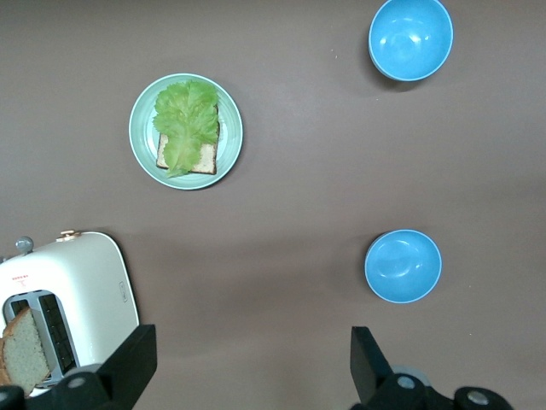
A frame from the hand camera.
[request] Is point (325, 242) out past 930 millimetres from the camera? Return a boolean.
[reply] False
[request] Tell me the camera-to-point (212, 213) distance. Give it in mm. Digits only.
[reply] 614
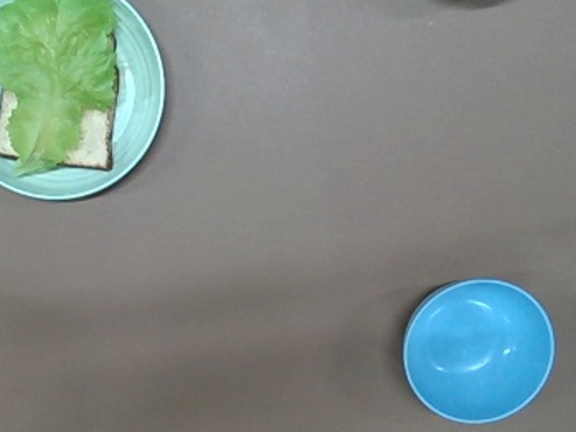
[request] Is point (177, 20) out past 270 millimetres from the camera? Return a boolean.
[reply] True
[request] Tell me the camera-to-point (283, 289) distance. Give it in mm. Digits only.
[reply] 609
